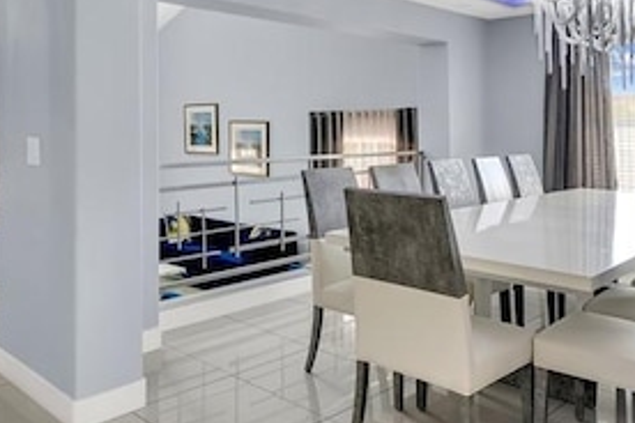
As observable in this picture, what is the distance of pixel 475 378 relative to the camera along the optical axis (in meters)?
2.40

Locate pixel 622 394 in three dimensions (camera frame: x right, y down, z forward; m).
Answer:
(1.37, 0.82, 3.35)

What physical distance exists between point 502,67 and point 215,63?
376 centimetres

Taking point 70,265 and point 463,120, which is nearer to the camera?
point 70,265

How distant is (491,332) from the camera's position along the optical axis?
8.64 ft

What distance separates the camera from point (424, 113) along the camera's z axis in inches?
251

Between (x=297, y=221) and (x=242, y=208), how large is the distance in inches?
35.3

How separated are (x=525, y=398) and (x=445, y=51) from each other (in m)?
4.05

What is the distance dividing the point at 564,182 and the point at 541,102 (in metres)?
0.78

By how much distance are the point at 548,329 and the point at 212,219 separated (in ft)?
18.4

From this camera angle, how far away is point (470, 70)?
6.44 meters

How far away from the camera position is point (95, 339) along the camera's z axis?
2.79m

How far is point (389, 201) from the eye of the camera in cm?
241

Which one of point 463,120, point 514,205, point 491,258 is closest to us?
point 491,258

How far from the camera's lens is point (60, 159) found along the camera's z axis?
2665mm

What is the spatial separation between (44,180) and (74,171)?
0.27 metres

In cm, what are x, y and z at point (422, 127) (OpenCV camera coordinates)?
(96, -84, 637)

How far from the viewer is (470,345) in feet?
7.85

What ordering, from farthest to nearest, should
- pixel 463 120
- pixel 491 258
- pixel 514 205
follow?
pixel 463 120
pixel 514 205
pixel 491 258

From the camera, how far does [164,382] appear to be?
3288 millimetres

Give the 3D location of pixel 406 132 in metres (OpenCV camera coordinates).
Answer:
(0.89, -0.88, 7.02)

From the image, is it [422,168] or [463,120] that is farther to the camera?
[463,120]

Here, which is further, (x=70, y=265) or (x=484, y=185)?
(x=484, y=185)
